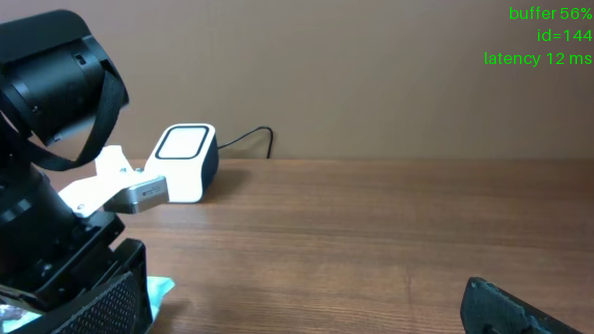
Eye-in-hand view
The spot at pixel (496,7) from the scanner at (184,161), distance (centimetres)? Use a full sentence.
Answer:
The distance of the spot at pixel (496,7) from the scanner at (184,161) is about 51.7 cm.
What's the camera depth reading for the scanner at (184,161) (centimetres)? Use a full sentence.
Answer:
The scanner at (184,161) lies at roughly 49.8 cm from the camera.
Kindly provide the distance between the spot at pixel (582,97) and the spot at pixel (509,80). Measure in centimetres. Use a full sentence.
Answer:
The spot at pixel (509,80) lies at a distance from the spot at pixel (582,97) of about 12.0 cm.
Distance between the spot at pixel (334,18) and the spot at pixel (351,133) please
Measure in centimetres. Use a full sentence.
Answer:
The actual distance between the spot at pixel (334,18) and the spot at pixel (351,133) is close to 19.3 cm.
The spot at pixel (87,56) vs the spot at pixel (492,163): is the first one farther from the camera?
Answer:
No.
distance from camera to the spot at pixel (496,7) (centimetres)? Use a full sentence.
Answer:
The z-distance from the camera to the spot at pixel (496,7) is 49.5 cm.
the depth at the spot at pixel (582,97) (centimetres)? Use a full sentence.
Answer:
The spot at pixel (582,97) appears at a camera distance of 53.3 cm.
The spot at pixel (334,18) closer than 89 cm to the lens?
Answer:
Yes.
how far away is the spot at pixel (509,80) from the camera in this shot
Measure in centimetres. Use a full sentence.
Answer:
In this image, the depth of the spot at pixel (509,80) is roughly 53.5 cm.
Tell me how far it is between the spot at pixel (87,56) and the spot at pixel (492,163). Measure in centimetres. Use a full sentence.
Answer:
In the real scene, the spot at pixel (87,56) and the spot at pixel (492,163) are separated by 59.6 cm, point to point.
